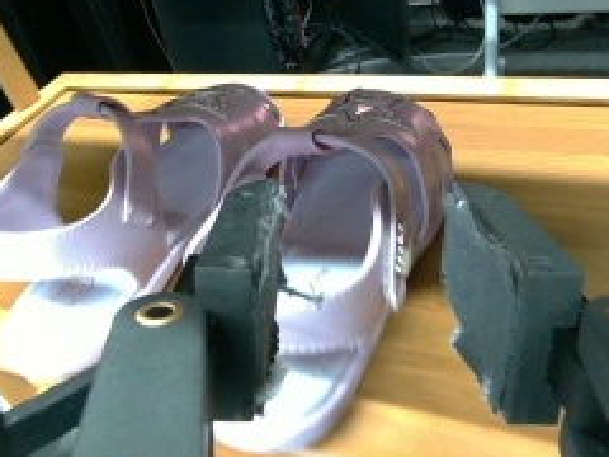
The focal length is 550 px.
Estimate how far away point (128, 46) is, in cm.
158.6
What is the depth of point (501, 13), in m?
1.646
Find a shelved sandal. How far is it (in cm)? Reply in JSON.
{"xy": [92, 260], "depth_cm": 19.1}
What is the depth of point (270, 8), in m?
1.773
